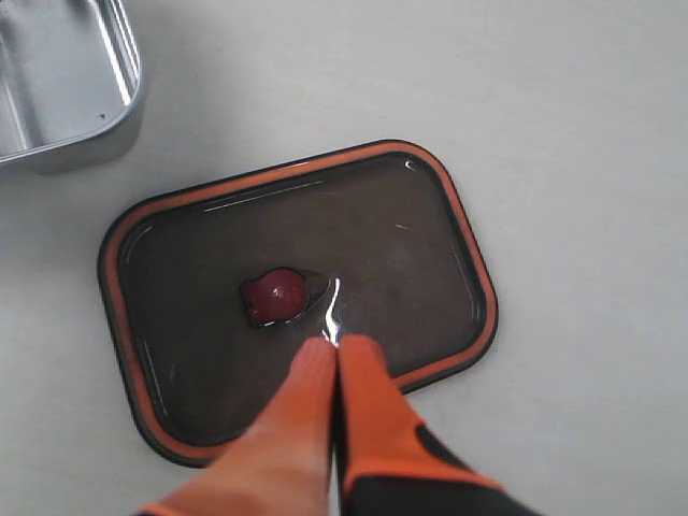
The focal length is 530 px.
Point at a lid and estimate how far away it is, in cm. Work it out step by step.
Position in the image: (352, 241)
Edges: (117, 352), (469, 227)
Size in pixels = sqrt((469 - 117)^2 + (352 - 227)^2) = 374 px
Actual size ≈ 22.2 cm
Depth = focal length * actual size / size in pixels = 530 * 22.2 / 374 = 31.5 cm
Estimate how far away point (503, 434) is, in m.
0.327
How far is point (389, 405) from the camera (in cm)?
8.6
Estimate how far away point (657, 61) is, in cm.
41.8
